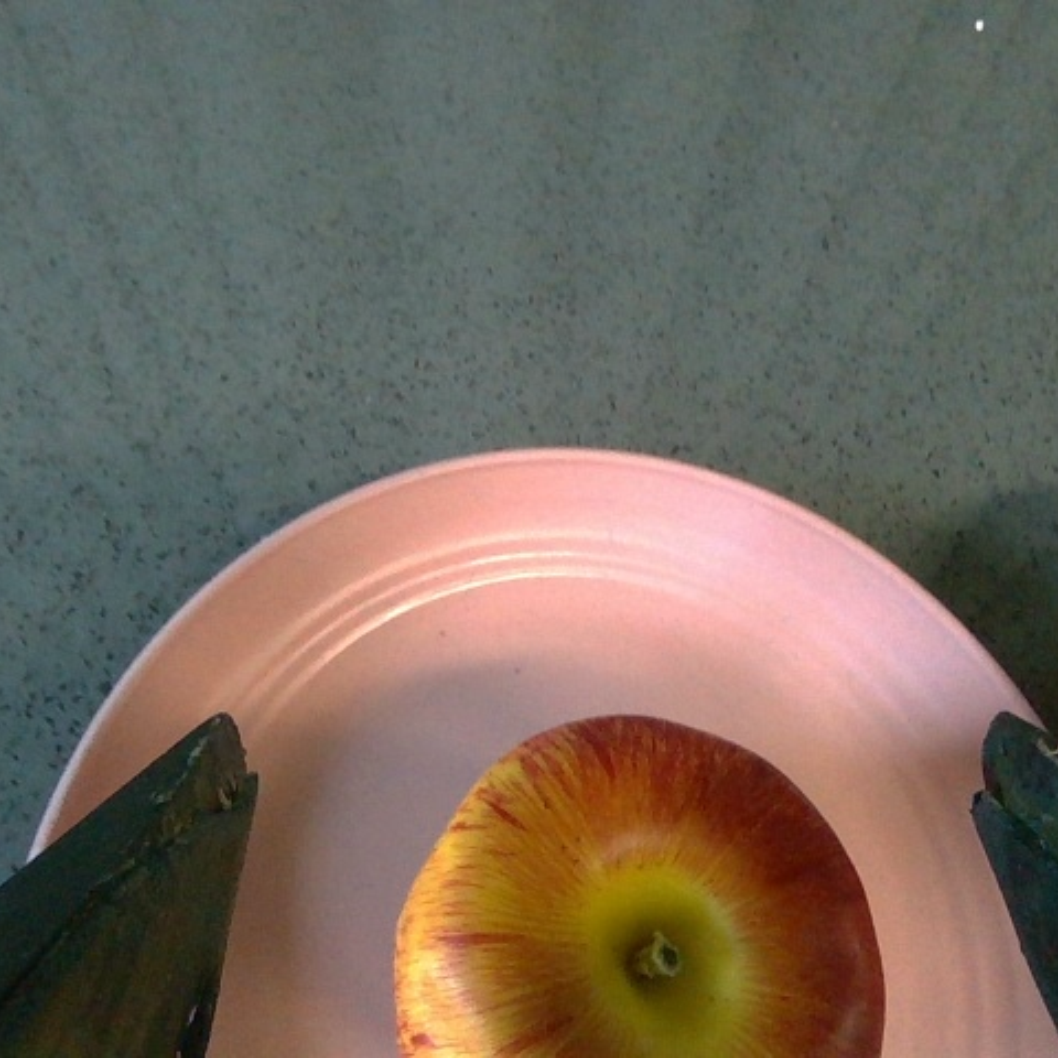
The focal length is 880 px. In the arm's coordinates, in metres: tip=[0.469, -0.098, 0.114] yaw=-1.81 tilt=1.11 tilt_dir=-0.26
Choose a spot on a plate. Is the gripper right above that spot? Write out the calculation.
Plate: pixel (477, 598)
Where the gripper would land: (568, 800)
Gap right in the picture ≈ -0.014 m
Gap up in the picture ≈ 0.065 m
Picture right, in the arm's axes = (cos(yaw), sin(yaw)) = (cos(-1.81), sin(-1.81)) = (-0.237, -0.972)
Picture up, in the arm's axes = (-sin(yaw), cos(yaw)) = (0.972, -0.237)
Move = gap right · picture right + gap up · picture up = -0.014 · (-0.237, -0.972) + 0.065 · (0.972, -0.237) = (0.066, -0.002) m
Target = tip + move = (0.469, -0.098) + (0.066, -0.002) = (0.535, -0.100) m
Length of the move = √(0.066² + (-0.002)²) = 0.066 m
Lined up (within 0.02 m)? 0.066 ≥ 0.02, so no
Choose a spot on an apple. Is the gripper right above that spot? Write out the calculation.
Apple: pixel (642, 902)
Where the gripper would land: (568, 800)
Gap right in the picture ≈ 0.010 m
Gap up in the picture ≈ -0.013 m
Picture right, in the arm's axes = (cos(yaw), sin(yaw)) = (cos(-1.81), sin(-1.81)) = (-0.237, -0.972)
Picture up, in the arm's axes = (-sin(yaw), cos(yaw)) = (0.972, -0.237)
Move = gap right · picture right + gap up · picture up = 0.010 · (-0.237, -0.972) + (-0.013) · (0.972, -0.237) = (-0.015, -0.007) m
Target = tip + move = (0.469, -0.098) + (-0.015, -0.007) = (0.454, -0.105) m
Length of the move = √((-0.015)² + (-0.007)²) = 0.017 m
Lined up (within 0.02 m)? 0.017 < 0.02, so yes
